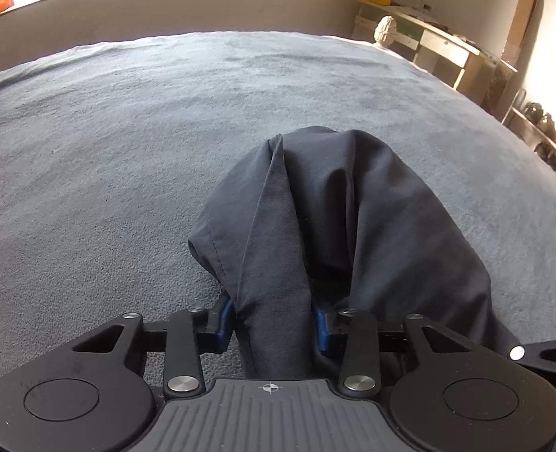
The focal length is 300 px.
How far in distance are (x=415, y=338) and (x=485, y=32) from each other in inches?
69.57

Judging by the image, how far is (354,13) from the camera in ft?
4.223

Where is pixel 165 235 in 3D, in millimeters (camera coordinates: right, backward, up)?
(-76, -190, -6)

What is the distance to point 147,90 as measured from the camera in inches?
13.06

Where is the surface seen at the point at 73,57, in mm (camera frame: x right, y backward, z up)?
(-396, -398, 328)

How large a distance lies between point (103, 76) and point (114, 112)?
13.9 centimetres

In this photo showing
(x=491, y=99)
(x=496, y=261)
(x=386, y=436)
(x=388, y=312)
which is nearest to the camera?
(x=386, y=436)

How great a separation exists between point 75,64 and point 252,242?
536 mm

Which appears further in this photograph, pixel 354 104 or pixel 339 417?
pixel 354 104

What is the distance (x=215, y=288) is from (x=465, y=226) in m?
0.249

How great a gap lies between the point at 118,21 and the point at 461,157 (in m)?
1.279

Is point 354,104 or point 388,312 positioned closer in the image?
point 388,312

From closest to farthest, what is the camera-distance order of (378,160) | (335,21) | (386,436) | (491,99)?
1. (386,436)
2. (378,160)
3. (491,99)
4. (335,21)

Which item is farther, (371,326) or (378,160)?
(378,160)

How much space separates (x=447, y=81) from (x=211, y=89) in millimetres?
1316

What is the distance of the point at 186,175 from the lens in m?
0.235

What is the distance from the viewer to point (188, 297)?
161 millimetres

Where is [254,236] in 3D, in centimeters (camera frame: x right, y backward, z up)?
(-1.1, -13.4, -0.5)

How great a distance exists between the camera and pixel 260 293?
0.401 ft

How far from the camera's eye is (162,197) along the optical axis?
213 millimetres

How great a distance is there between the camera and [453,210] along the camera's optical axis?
272 mm

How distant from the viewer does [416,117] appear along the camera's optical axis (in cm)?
43.1

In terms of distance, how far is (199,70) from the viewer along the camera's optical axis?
40.3 cm
